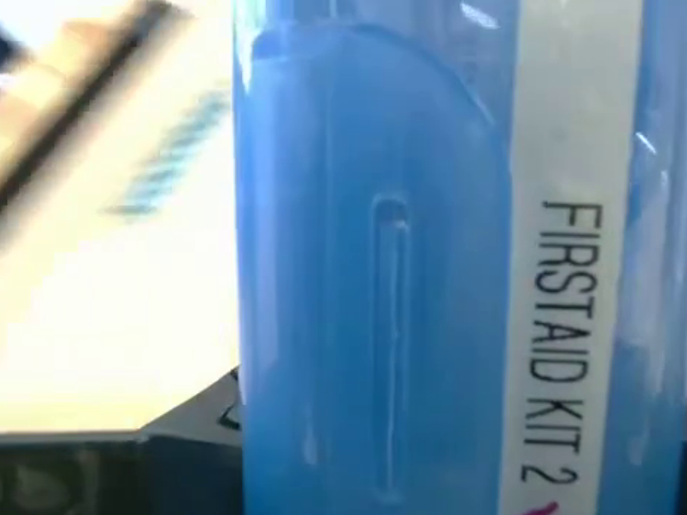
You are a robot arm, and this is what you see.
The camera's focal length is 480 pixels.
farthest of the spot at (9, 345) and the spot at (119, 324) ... spot at (119, 324)
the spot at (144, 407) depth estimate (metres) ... 0.279
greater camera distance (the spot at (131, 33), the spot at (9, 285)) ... spot at (131, 33)
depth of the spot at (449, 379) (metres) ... 0.049
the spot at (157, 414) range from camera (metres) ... 0.289
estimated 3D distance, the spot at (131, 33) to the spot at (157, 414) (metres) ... 0.448
